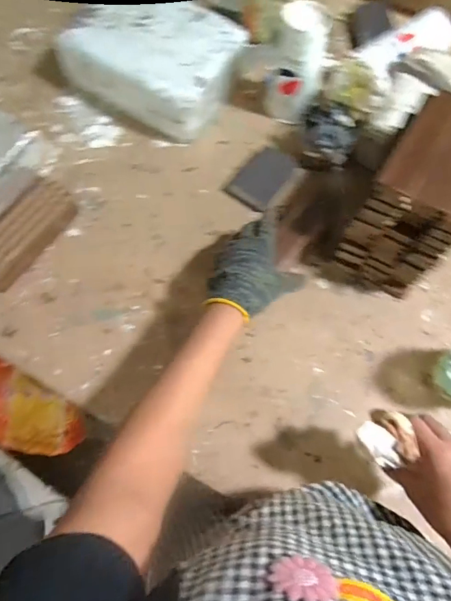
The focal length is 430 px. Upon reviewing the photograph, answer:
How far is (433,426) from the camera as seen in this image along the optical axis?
1.423ft

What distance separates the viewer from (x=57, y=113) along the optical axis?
0.750 meters

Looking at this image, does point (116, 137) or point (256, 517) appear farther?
point (116, 137)

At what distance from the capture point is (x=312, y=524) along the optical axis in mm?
332

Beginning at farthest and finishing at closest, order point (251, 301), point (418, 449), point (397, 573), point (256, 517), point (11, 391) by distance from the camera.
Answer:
point (11, 391) → point (251, 301) → point (418, 449) → point (256, 517) → point (397, 573)

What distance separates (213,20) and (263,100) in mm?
151

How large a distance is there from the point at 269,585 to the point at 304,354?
1.270 feet

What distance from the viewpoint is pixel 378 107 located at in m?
0.643

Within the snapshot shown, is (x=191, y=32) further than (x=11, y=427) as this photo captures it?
No

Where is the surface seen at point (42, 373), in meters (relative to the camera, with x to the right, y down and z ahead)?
(-0.246, 0.098, 0.575)

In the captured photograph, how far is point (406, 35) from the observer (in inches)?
29.78

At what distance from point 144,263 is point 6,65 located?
48.9 centimetres

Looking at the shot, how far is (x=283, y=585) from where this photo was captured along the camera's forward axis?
234mm

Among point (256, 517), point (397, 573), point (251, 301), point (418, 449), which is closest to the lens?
point (397, 573)

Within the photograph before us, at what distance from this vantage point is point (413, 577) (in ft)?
0.919

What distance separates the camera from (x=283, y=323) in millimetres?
608

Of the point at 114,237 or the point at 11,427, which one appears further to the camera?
the point at 11,427

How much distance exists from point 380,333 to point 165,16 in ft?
2.009

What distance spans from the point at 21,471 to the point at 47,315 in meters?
0.749

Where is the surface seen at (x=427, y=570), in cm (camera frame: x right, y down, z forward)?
(13.7, 18.3, 28.7)

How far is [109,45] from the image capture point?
2.209 feet

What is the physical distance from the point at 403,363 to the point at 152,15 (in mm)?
678

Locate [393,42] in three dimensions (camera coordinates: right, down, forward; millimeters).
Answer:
(295, -451, 749)
